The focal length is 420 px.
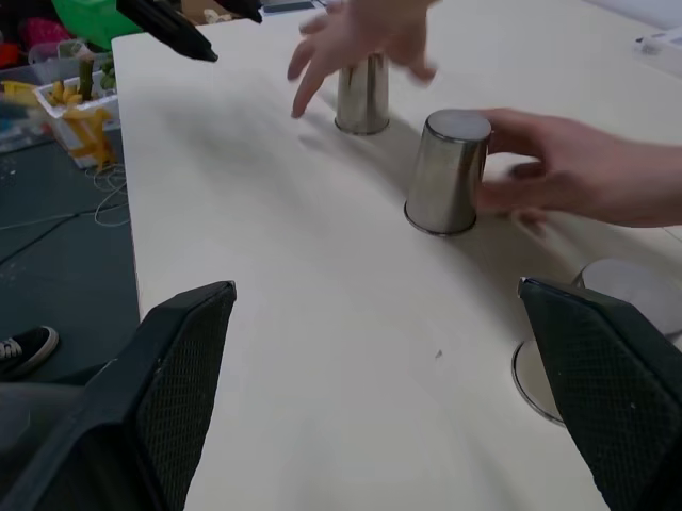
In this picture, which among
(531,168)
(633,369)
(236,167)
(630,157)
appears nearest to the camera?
(633,369)

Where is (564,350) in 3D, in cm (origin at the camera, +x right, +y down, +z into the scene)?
(4.6, 1.9, 8.4)

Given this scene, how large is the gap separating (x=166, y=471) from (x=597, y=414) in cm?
7.3

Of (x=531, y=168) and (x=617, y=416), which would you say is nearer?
(x=617, y=416)

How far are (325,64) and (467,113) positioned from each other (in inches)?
5.01

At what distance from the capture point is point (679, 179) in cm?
22.1

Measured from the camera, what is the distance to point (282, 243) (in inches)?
12.57

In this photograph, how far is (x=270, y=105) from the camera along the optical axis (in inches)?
18.21

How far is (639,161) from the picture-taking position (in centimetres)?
23.4

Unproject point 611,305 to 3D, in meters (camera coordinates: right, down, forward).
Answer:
(0.051, 0.009, 0.077)

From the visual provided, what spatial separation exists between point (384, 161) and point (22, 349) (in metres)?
1.053

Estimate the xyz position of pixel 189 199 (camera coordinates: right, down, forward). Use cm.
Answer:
(-12.3, -4.7, 35.5)

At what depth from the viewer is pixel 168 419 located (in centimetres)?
6.5

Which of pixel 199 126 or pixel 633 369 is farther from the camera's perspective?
pixel 199 126

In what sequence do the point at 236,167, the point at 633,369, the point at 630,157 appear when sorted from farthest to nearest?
the point at 236,167 → the point at 630,157 → the point at 633,369

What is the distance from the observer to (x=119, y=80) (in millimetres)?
508

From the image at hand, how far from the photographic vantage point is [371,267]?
0.302 m

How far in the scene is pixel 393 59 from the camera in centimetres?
34.5

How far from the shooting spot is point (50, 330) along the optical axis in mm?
1054

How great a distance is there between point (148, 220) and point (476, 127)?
258 millimetres

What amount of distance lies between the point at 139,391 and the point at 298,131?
15.66 inches

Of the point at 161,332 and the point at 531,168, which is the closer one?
the point at 161,332

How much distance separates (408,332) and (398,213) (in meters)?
0.115
